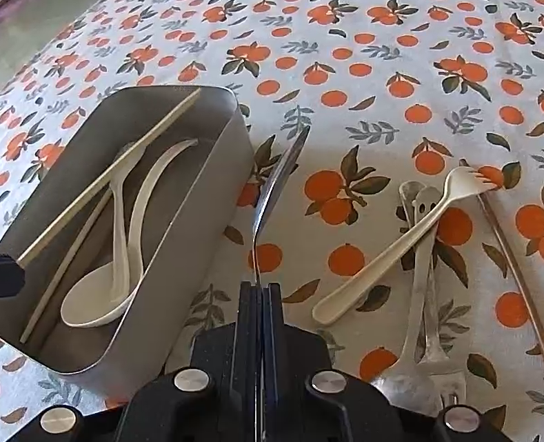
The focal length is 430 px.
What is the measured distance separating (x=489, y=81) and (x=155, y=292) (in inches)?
11.96

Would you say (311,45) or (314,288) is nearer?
(314,288)

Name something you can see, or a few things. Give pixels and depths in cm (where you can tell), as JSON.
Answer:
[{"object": "metal spoon", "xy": [278, 182]}, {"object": "tray", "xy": [192, 230], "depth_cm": 23.2}, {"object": "cream fork", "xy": [398, 251], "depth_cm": 23.7}, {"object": "thin chopstick", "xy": [529, 299], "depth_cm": 20.1}]

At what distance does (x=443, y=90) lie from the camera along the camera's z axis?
0.313 meters

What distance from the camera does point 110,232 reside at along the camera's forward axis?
29.3 centimetres

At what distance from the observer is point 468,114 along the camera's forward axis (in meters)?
0.293

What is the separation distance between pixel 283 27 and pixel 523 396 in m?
0.401

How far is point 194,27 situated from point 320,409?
0.479m

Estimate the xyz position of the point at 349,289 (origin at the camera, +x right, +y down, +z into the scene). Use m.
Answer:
(0.043, 0.038, 0.232)

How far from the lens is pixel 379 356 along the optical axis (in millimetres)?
207

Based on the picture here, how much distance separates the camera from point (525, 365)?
183 millimetres

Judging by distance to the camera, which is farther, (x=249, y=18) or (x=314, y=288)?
(x=249, y=18)

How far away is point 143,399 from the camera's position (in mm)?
73

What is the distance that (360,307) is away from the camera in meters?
0.226

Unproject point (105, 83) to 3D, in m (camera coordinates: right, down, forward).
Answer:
(-0.186, -0.151, 0.429)

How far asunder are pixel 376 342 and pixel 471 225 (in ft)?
0.308

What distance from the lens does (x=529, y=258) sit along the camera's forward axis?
217 millimetres

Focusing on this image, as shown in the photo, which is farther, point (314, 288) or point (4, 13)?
point (4, 13)
